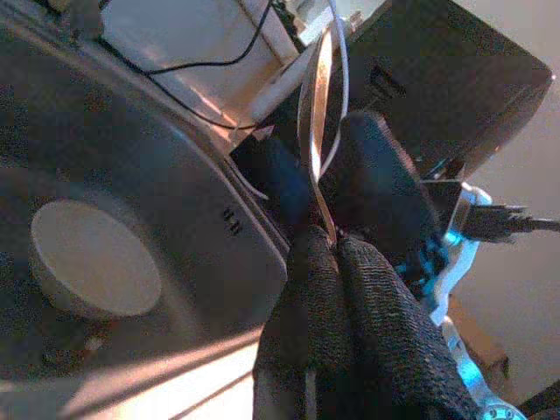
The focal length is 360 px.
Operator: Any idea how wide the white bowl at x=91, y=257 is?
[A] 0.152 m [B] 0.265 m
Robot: [A]
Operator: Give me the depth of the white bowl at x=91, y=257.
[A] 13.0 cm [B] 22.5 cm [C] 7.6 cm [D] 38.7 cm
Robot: [D]
